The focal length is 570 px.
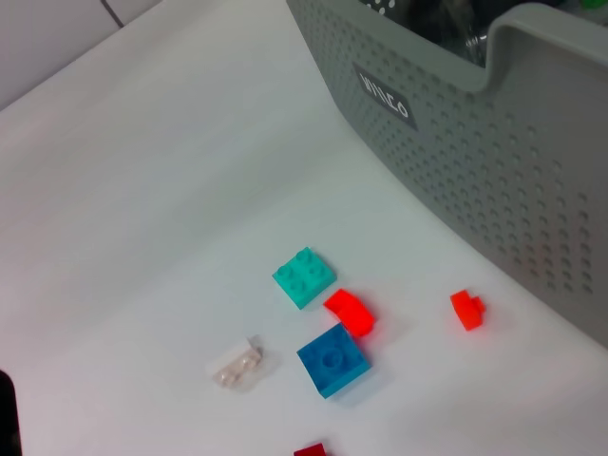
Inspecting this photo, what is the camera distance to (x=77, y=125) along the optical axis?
625 millimetres

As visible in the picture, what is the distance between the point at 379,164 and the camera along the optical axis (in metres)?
0.418

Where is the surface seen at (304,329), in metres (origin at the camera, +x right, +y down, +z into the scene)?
(-0.004, 0.062, 0.363)

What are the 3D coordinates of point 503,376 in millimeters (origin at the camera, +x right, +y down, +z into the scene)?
(100, 75, 299)

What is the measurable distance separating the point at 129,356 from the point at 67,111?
0.361 m

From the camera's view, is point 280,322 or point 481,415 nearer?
point 481,415

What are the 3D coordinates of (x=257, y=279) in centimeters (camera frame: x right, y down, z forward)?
(-3.6, 3.4, 40.1)

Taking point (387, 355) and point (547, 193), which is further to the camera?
point (387, 355)

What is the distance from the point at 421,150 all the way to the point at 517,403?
136 mm

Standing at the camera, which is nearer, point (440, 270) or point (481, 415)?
point (481, 415)

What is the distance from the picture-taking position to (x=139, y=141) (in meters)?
0.561

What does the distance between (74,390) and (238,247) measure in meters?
0.152

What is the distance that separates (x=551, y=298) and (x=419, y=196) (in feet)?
0.360

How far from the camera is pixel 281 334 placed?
367 mm

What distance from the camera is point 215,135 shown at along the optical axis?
51.8 centimetres

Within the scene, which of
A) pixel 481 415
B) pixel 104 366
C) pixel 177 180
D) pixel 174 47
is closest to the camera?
pixel 481 415

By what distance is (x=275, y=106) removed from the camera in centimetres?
50.7

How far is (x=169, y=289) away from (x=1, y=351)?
15.6 cm

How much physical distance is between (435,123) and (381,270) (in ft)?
0.416

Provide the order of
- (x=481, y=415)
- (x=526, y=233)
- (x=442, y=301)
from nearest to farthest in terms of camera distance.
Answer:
(x=526, y=233)
(x=481, y=415)
(x=442, y=301)

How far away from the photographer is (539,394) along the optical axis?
28.7 centimetres

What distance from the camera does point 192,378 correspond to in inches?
14.77

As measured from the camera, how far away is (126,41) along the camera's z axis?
0.699 meters
